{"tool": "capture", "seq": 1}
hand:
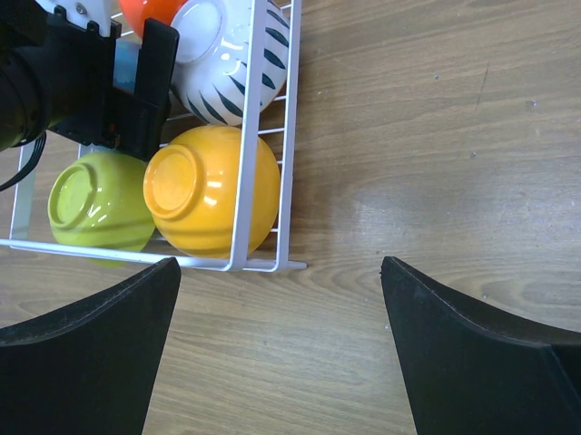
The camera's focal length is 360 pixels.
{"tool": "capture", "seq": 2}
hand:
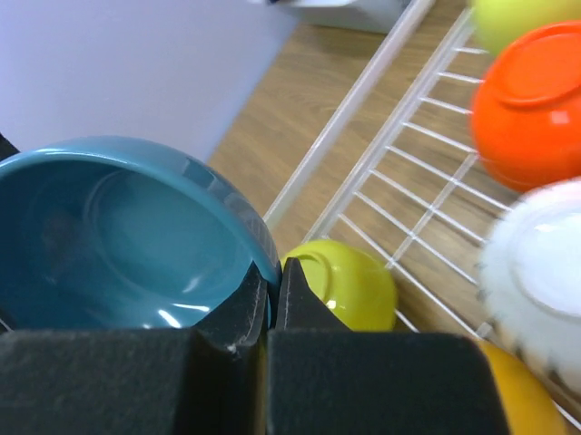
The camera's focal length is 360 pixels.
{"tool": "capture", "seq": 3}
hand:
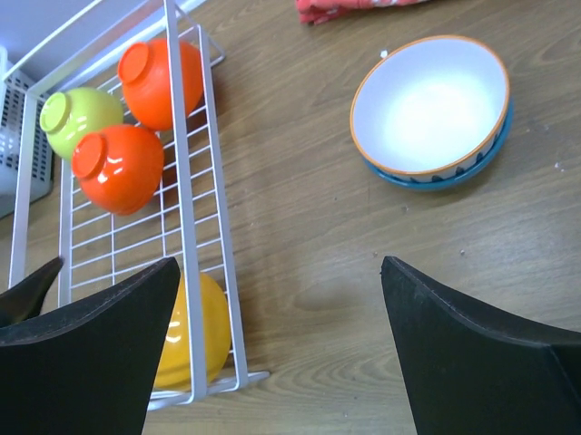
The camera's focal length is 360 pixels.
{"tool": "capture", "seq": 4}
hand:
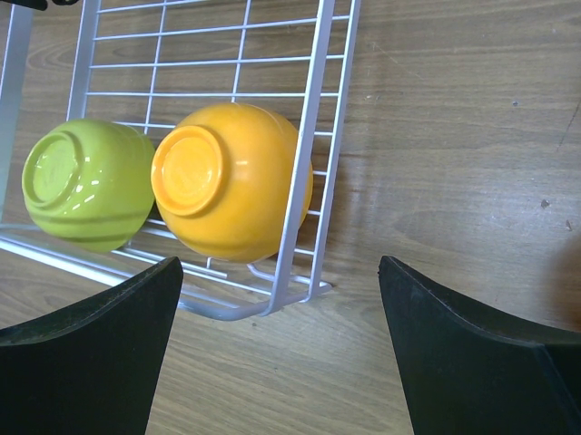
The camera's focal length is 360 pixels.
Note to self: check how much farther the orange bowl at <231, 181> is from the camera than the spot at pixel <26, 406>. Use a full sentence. The orange bowl at <231, 181> sits deeper in the scene than the spot at pixel <26, 406>, by 13.1cm.
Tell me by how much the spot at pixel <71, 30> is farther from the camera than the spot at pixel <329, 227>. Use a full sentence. Behind the spot at pixel <329, 227>, at a greater camera distance, sits the spot at pixel <71, 30>, by 14.3cm.
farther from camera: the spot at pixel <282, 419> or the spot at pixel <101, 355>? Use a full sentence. When the spot at pixel <282, 419> and the spot at pixel <101, 355> are compared by camera distance, the farther is the spot at pixel <282, 419>.
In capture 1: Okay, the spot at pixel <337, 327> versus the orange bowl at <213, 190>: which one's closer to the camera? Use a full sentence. Looking at the spot at pixel <337, 327> and the orange bowl at <213, 190>, the camera sits closer to the orange bowl at <213, 190>.
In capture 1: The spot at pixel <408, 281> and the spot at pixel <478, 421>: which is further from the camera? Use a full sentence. Between the spot at pixel <478, 421> and the spot at pixel <408, 281>, the one that lies farther from the camera is the spot at pixel <408, 281>.
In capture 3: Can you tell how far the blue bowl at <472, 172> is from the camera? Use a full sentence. Seen from the camera, the blue bowl at <472, 172> lies at a depth of 25.4cm.
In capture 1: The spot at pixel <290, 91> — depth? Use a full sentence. The camera's distance to the spot at pixel <290, 91> comes out to 27.0cm.
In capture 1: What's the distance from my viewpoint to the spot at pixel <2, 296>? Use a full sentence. The z-distance from the camera to the spot at pixel <2, 296> is 53.2cm.
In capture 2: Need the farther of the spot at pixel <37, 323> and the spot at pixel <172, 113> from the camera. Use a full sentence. Between the spot at pixel <172, 113> and the spot at pixel <37, 323>, the one that lies farther from the camera is the spot at pixel <172, 113>.
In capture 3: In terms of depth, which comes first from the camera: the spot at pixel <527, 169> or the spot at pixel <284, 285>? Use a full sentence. Between the spot at pixel <527, 169> and the spot at pixel <284, 285>, the lens is nearest to the spot at pixel <527, 169>.
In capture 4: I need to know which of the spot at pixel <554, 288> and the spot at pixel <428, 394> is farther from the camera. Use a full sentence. Of the spot at pixel <554, 288> and the spot at pixel <428, 394>, the one farther from the camera is the spot at pixel <554, 288>.
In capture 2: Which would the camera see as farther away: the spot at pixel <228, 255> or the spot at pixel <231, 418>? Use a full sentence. In terms of distance to the camera, between the spot at pixel <228, 255> and the spot at pixel <231, 418> the larger belongs to the spot at pixel <228, 255>.
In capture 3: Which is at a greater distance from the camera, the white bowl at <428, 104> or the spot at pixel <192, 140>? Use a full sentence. Of the two, the white bowl at <428, 104> and the spot at pixel <192, 140>, the farther is the spot at pixel <192, 140>.
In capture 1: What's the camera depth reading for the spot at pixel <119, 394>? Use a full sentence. The z-distance from the camera to the spot at pixel <119, 394> is 9.9cm.
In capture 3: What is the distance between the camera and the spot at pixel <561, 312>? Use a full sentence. The camera depth at the spot at pixel <561, 312> is 24.7cm.
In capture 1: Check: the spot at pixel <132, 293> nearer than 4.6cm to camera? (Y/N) N.
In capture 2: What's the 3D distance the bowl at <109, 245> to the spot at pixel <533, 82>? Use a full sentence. The segment joining the bowl at <109, 245> and the spot at pixel <533, 82> has a length of 23.3cm.
